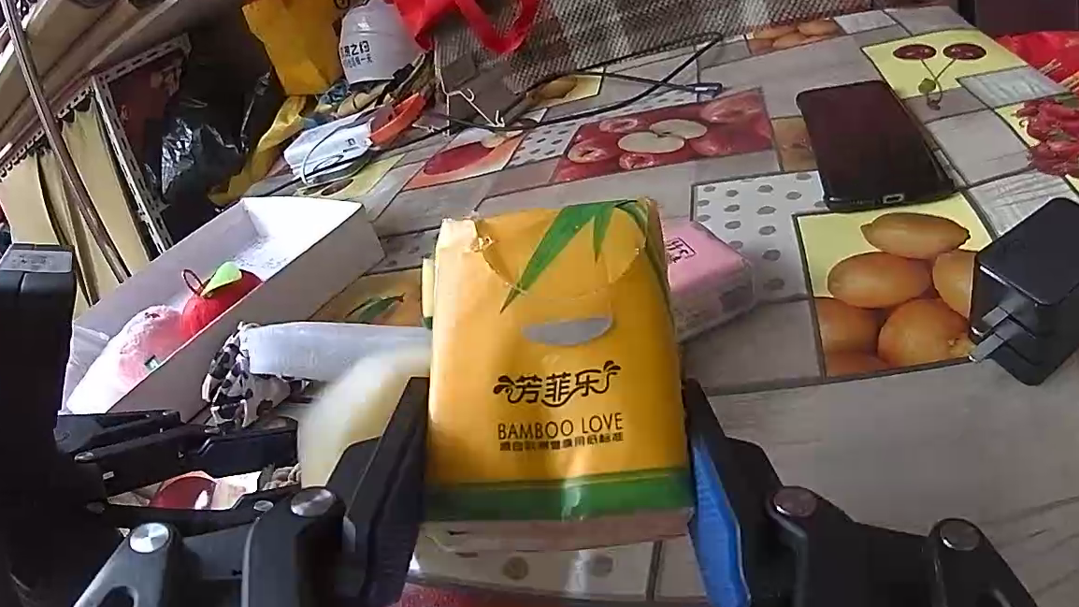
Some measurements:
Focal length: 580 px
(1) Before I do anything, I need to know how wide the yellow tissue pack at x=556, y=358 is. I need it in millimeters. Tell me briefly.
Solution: To fit around the yellow tissue pack at x=556, y=358, the fingers should spread 49 mm.
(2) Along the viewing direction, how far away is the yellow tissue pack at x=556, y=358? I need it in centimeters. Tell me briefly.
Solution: The z-distance from the camera to the yellow tissue pack at x=556, y=358 is 10.8 cm.
